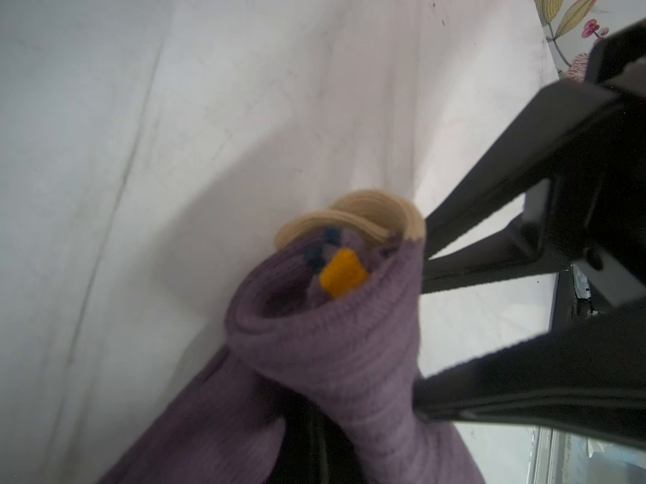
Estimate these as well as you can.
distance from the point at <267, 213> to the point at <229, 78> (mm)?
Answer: approximately 45 millimeters
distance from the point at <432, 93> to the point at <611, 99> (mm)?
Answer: approximately 119 millimeters
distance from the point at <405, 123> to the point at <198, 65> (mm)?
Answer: approximately 110 millimeters
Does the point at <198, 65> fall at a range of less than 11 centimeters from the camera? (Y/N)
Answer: Y
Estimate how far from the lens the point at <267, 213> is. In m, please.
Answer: approximately 0.097 meters
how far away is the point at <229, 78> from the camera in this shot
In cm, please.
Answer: approximately 9.1 centimeters
